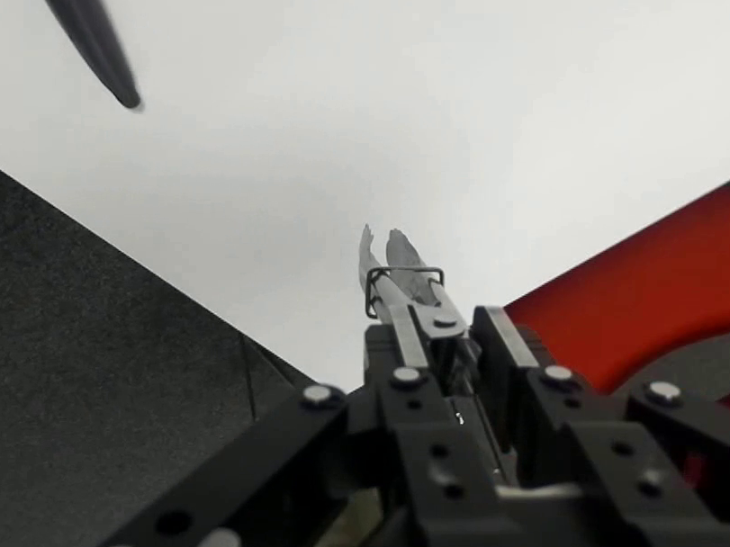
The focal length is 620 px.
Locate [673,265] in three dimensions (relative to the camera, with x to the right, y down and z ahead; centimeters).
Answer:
(50.5, -1.2, 104.2)

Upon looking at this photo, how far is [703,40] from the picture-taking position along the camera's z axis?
0.400m

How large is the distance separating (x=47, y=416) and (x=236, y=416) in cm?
54.9

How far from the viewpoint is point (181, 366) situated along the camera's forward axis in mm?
1714

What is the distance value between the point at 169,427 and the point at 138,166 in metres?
1.664

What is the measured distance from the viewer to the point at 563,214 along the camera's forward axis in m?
0.482

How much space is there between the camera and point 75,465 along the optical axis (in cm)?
193.8

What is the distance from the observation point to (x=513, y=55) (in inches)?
15.09

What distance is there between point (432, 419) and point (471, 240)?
1.251 ft

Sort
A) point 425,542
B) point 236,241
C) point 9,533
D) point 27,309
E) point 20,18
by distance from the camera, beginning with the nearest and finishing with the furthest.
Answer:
point 425,542
point 20,18
point 236,241
point 27,309
point 9,533

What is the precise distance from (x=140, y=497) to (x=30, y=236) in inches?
46.38

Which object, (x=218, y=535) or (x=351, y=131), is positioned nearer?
(x=218, y=535)

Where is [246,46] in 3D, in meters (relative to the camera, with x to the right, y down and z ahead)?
(-0.068, -0.130, 0.350)

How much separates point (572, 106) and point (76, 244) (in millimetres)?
1249

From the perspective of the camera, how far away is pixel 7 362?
1.578m

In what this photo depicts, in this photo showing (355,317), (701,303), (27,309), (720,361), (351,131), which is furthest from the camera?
(720,361)

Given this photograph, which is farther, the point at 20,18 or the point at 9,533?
the point at 9,533

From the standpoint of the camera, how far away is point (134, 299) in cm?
151.4

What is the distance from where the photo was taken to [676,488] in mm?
91

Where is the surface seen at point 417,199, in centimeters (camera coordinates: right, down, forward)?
(3.7, -5.3, 44.7)

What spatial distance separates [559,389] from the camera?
0.127m

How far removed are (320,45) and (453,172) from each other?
13.2cm

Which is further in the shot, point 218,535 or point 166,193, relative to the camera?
point 166,193
